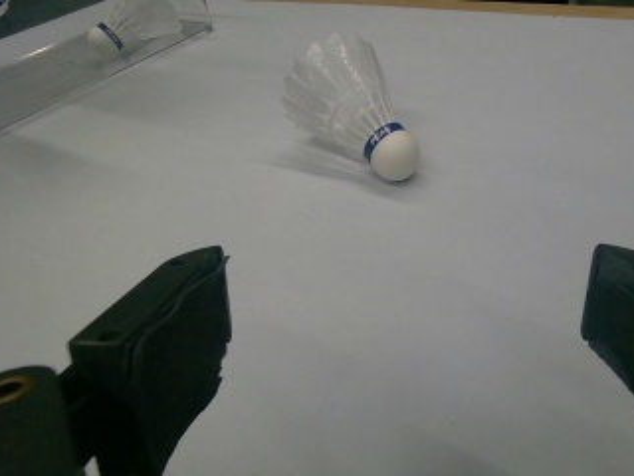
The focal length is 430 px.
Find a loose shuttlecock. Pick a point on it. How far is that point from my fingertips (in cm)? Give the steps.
Where the fingertips would meet: pixel (403, 263), depth ≈ 11.2 cm
Loose shuttlecock: pixel (351, 104), depth ≈ 22.0 cm
Forward = object depth - fingertip depth = 22.0 - 11.2 = 10.8 cm
Right of the fingertips ≈ -1.8 cm
Down from the fingertips ≈ -7.5 cm
Distance = sqrt(forward^2 + right^2 + down^2) = sqrt(10.8^2 + (-1.8)^2 + (-7.5)^2) = 13.3 cm
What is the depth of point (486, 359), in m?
0.148
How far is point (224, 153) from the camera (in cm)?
26.5
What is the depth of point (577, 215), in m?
0.195
